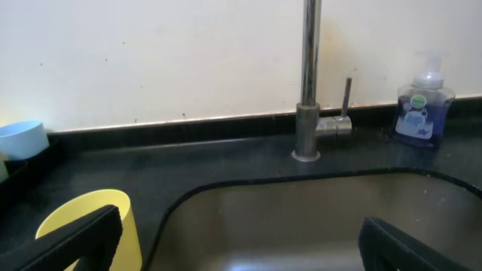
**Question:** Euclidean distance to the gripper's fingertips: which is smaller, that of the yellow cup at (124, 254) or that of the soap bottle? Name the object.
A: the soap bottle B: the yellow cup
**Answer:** B: the yellow cup

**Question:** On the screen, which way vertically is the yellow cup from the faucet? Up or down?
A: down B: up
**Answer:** A: down

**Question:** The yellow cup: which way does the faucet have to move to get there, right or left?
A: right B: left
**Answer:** B: left

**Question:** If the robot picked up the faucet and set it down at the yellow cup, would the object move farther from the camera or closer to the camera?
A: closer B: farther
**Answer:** A: closer

